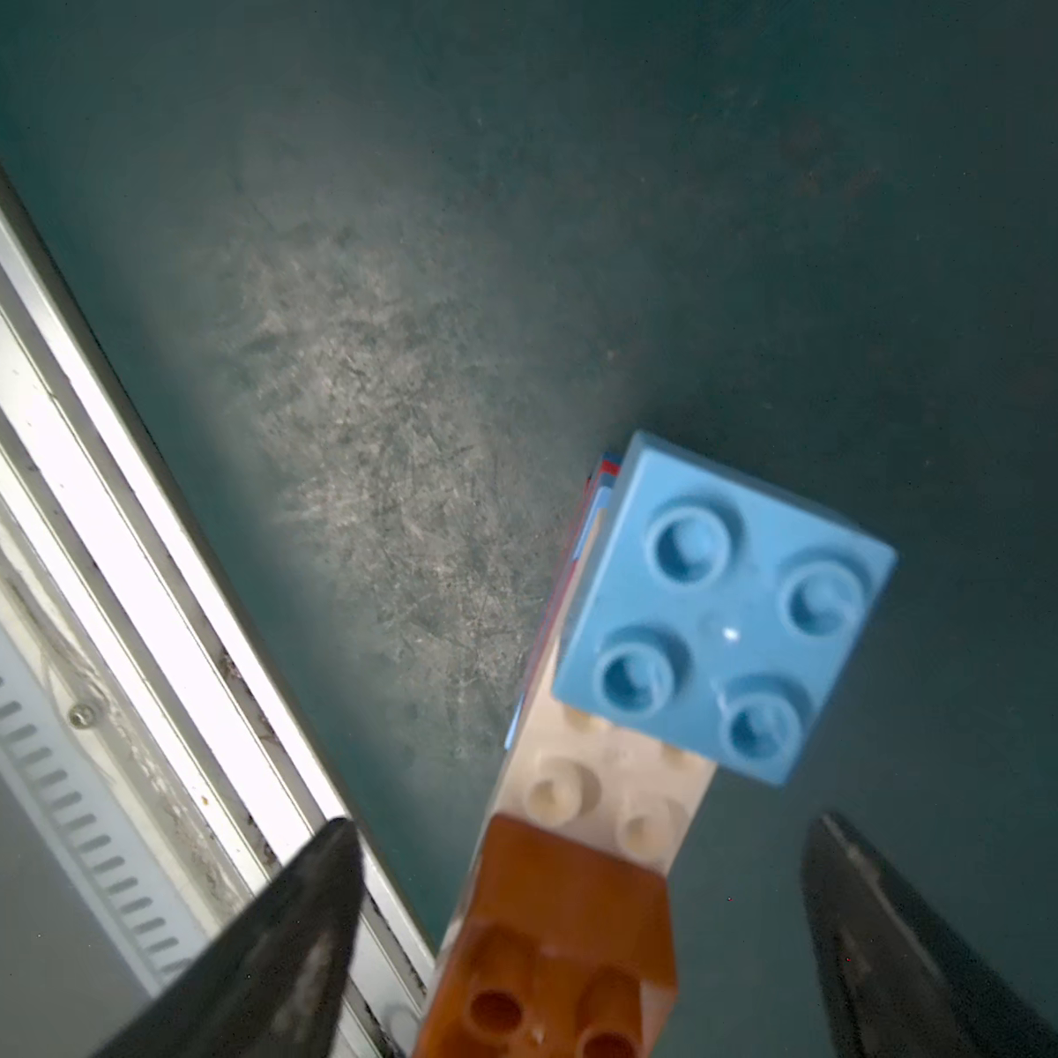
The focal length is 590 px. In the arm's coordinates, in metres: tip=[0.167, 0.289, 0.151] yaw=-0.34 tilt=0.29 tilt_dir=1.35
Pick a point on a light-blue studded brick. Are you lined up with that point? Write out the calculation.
Light-blue studded brick: pixel (733, 582)
Where the gripper would land: (566, 849)
Gap right in the picture ~ 0.021 m
Gap up in the picture ~ 0.047 m
Picture right, in the arm's axes = (cos(yaw), sin(yaw)) = (cos(-0.34), sin(-0.34)) = (0.943, -0.333)
Picture up, in the arm's axes = (-sin(yaw), cos(yaw)) = (0.333, 0.943)
Move = gap right * picture right + gap up * picture up = 0.021 * (0.943, -0.333) + 0.047 * (0.333, 0.943) = (0.035, 0.037) m
Goal = tip + move = (0.167, 0.289) + (0.035, 0.037) = (0.202, 0.326) m
Length of the move = sqrt(0.035**2 + 0.037**2) = 0.051 m
Lined up (within 0.02 m)? 0.051 >= 0.02, so no
